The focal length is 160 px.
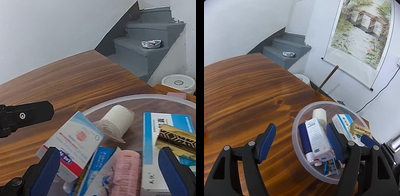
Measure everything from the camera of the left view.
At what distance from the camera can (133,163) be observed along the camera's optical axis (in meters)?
0.140

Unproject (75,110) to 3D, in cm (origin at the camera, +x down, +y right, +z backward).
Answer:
(2.6, -4.8, -33.3)

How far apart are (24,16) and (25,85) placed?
1.538m

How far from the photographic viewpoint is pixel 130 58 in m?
1.615

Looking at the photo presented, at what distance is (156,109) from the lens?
0.231 metres

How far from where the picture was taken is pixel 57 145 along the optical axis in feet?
0.488

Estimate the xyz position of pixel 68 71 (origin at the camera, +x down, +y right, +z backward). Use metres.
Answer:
(-0.104, -0.117, -0.608)

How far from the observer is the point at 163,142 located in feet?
0.461

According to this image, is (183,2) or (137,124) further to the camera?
(183,2)

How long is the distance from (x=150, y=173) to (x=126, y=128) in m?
0.090

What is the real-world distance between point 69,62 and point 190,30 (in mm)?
1065

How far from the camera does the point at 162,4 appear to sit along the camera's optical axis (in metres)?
1.428

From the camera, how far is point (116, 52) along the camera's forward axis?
2059mm

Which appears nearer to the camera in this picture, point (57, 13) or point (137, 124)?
point (137, 124)

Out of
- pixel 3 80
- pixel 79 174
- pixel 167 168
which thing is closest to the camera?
pixel 167 168

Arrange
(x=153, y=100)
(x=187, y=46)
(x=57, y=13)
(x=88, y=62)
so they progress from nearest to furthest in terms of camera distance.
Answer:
(x=153, y=100) < (x=88, y=62) < (x=187, y=46) < (x=57, y=13)

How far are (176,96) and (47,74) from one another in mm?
628

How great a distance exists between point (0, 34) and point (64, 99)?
1916mm

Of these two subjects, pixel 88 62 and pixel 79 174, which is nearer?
pixel 79 174

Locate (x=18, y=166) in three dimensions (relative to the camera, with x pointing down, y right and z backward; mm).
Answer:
(110, -133, -221)

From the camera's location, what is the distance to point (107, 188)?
0.453 feet

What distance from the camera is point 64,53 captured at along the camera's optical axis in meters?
1.963

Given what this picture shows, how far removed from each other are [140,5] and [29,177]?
7.464 ft
